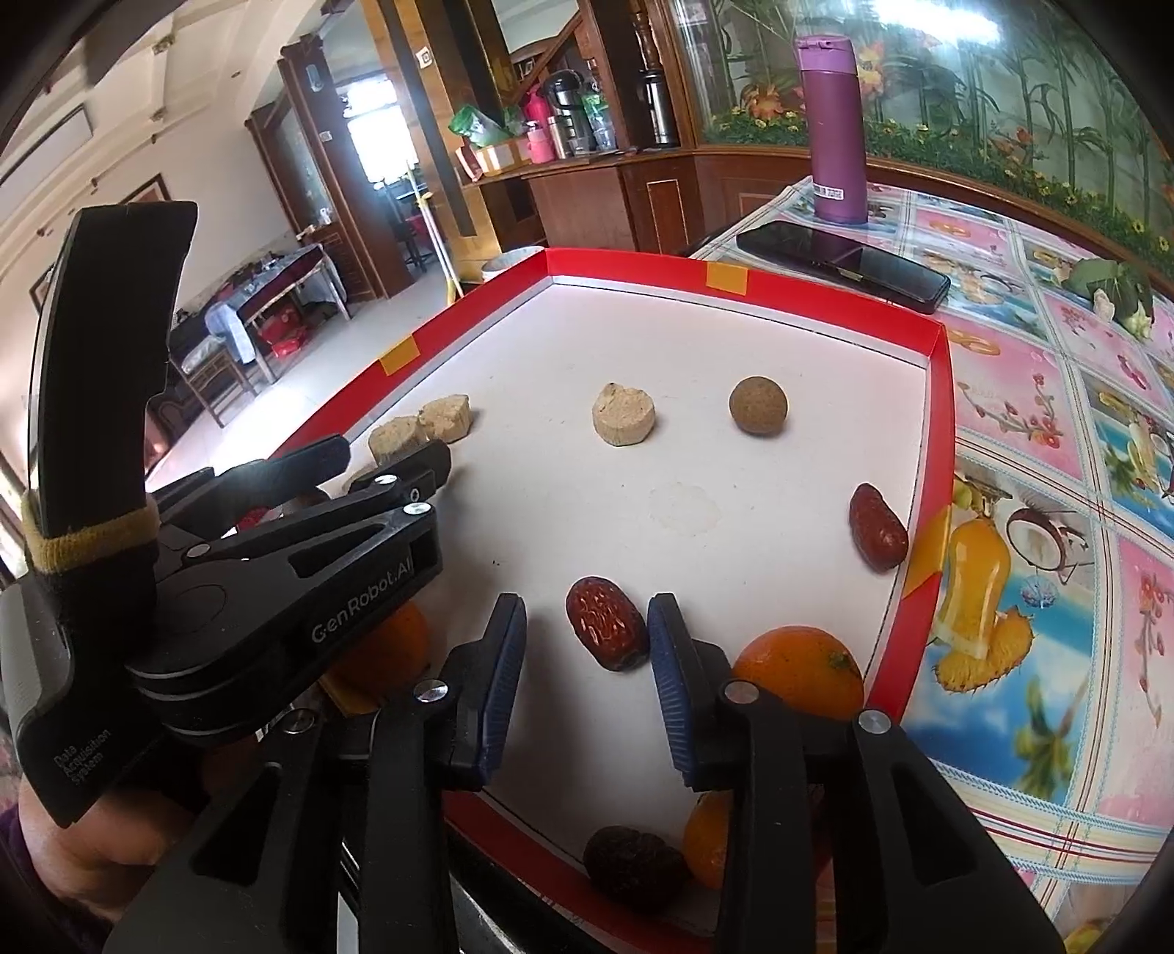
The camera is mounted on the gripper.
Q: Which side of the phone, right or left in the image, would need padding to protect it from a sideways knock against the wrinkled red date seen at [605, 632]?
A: left
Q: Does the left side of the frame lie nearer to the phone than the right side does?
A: no
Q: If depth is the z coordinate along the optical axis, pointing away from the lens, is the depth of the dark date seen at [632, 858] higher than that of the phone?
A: no
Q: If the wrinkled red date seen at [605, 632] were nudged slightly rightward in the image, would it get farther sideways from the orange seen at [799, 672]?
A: no
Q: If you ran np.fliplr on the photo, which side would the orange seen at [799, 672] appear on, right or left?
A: left
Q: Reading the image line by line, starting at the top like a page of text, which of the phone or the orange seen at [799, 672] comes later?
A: the orange
